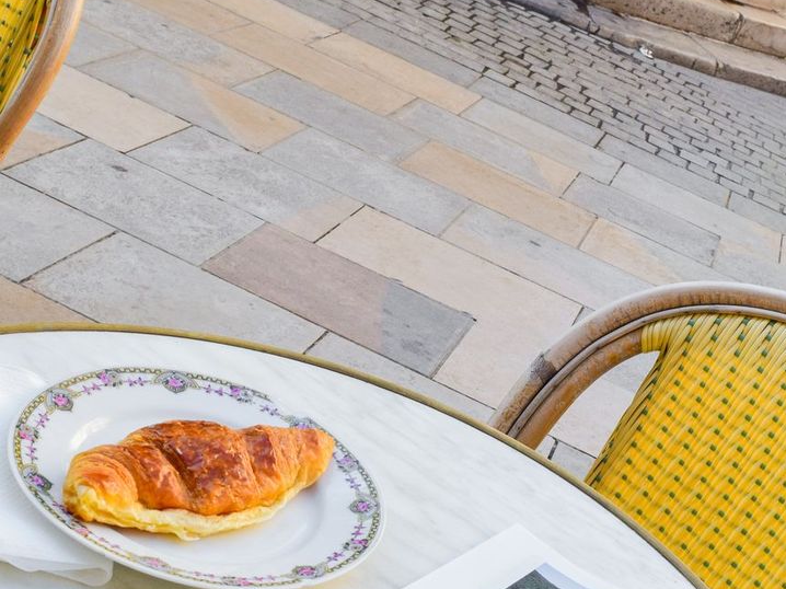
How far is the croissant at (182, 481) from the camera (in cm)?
116.6
